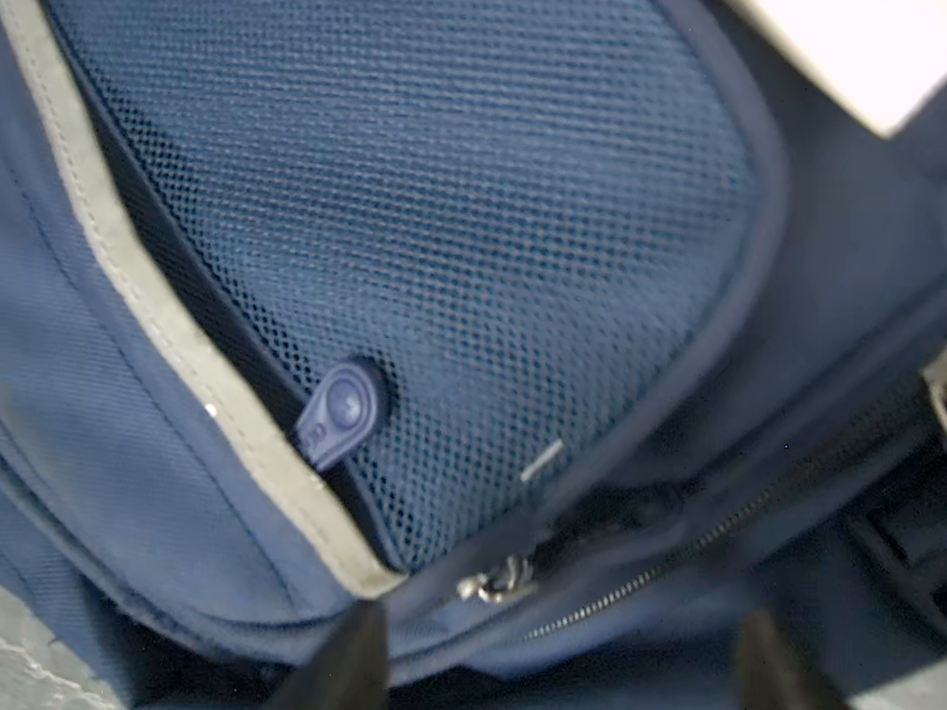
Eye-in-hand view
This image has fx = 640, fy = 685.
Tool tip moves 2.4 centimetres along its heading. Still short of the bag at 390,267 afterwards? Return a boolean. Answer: true
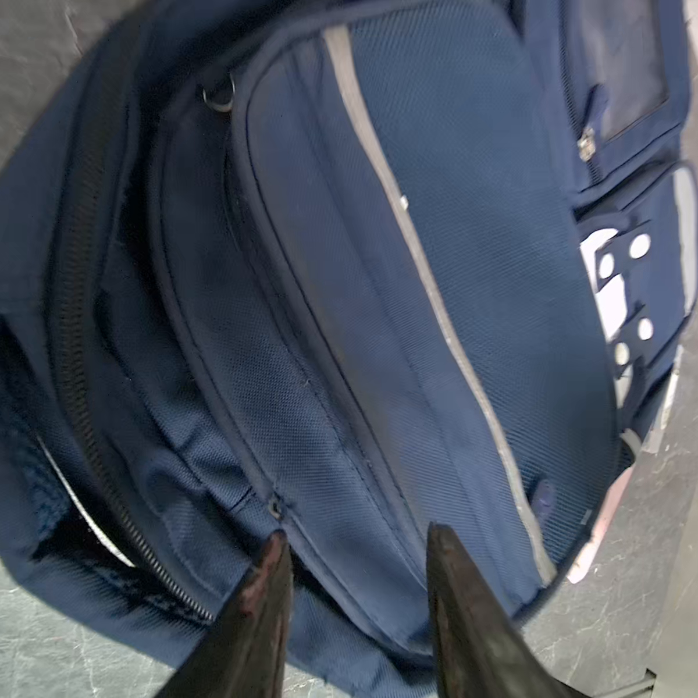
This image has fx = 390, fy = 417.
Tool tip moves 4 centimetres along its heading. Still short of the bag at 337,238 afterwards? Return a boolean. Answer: true
